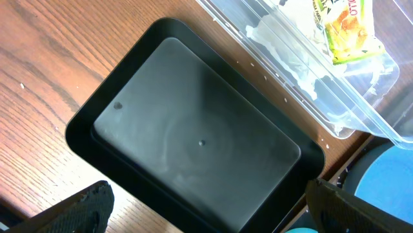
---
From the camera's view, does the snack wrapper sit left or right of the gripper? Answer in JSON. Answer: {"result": "right"}
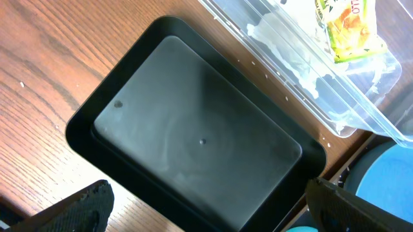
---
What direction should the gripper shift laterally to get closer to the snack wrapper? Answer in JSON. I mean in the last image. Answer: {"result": "right"}
